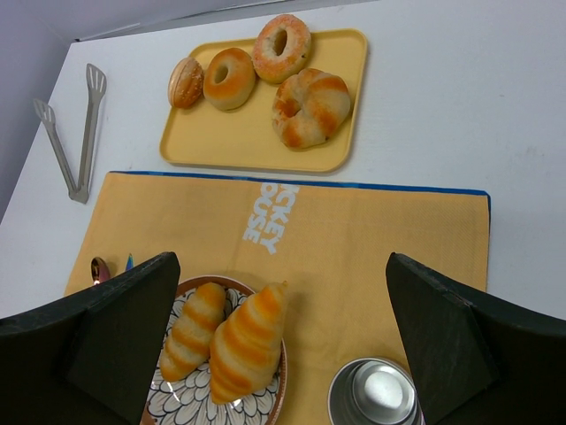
**Could a parallel gripper set to 30 millimetres close around the smaller bread near [186, 81]? (Y/N)**
N

**Give me the longest visible dimension of the smaller bread near [186, 81]. No need to be exact. Spell it out.**
seventy-nine millimetres

**Range to the metal cup? No need to be exact. Spell it out.**
three hundred thirty-nine millimetres

**Estimate how far the flowered plate near [181, 402] lies from the smaller bread near [186, 81] in the physical scene. No need to be exact. Spell it out.**
four hundred forty-six millimetres

**What depth would a depth sensor at the camera report for the yellow tray? No need to be exact. Spell it out.**
five hundred thirty-seven millimetres

**The flowered plate or the smaller bread near [186, 81]: which one is nearer the camera?**
the flowered plate

